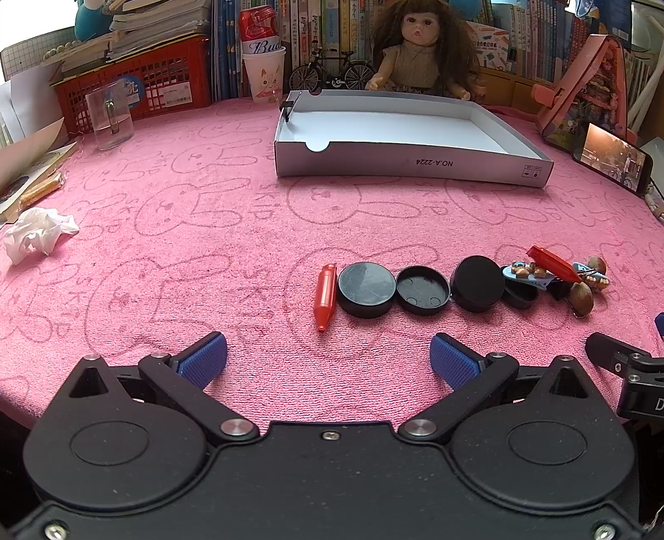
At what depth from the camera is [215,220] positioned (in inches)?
9.14

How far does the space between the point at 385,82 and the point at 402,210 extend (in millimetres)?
359

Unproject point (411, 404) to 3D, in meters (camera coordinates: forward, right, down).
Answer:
(0.136, 0.038, 0.064)

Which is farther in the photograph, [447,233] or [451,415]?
[447,233]

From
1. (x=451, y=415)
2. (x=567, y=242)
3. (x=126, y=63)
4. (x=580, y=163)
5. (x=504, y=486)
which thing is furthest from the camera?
(x=126, y=63)

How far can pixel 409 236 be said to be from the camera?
0.221 m

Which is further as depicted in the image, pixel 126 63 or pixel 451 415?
pixel 126 63

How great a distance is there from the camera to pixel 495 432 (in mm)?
54

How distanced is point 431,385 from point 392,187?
7.17 inches

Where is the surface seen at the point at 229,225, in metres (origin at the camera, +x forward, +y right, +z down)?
(0.228, -0.078, -0.034)

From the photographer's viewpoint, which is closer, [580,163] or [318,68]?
[580,163]

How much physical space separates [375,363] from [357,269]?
5.7cm

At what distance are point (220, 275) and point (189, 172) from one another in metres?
0.168

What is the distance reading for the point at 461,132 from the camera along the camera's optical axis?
1.291ft

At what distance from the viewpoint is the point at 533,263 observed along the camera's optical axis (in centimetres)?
17.8

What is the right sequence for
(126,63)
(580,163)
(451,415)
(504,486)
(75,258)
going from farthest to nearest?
(126,63) > (580,163) > (75,258) > (451,415) > (504,486)

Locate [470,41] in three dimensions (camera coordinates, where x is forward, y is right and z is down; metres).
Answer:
(0.390, 0.240, -0.389)

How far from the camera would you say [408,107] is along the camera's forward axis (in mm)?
435

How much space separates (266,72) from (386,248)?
423 mm

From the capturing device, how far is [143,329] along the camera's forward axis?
6.25 inches

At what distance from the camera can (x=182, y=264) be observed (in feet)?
0.648

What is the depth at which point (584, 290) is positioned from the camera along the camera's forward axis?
0.162m

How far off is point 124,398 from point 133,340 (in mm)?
113
